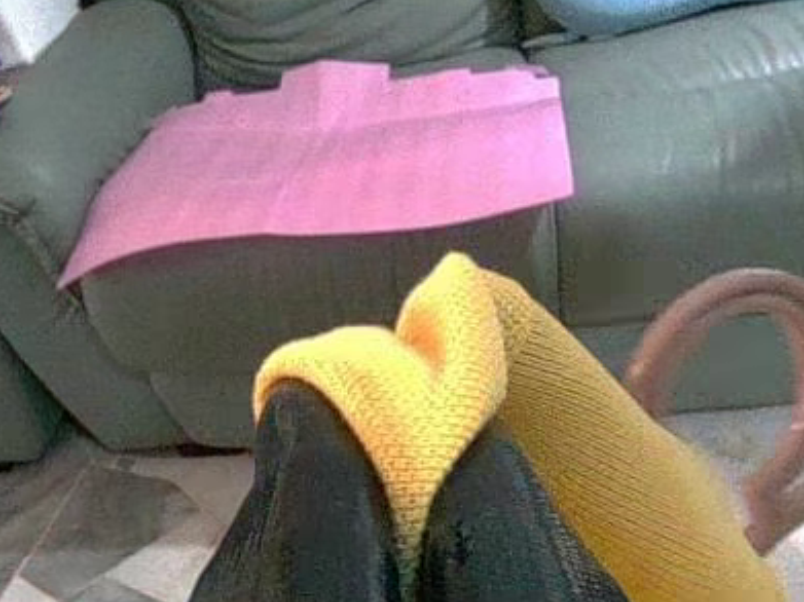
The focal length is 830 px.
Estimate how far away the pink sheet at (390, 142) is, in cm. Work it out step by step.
Real size ≈ 57.2 cm
Edges: (104, 187), (561, 116)
Apparent size = √((561 - 104)² + (187 - 116)²) = 462 px
Depth = focal length × real size / apparent size = 830 × 57.2 / 462 = 102.8 cm
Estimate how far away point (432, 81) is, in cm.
108.7
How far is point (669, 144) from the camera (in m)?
0.85
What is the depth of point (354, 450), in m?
0.07
